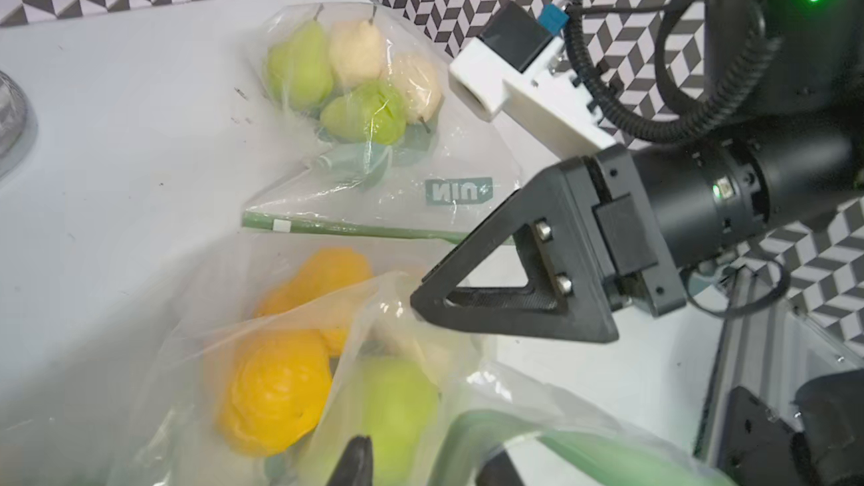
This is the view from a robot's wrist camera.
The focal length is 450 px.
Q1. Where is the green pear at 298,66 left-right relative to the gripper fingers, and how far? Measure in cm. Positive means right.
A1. -8.4

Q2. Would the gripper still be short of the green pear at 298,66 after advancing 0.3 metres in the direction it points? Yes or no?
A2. yes

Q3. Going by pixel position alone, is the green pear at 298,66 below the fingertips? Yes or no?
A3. no

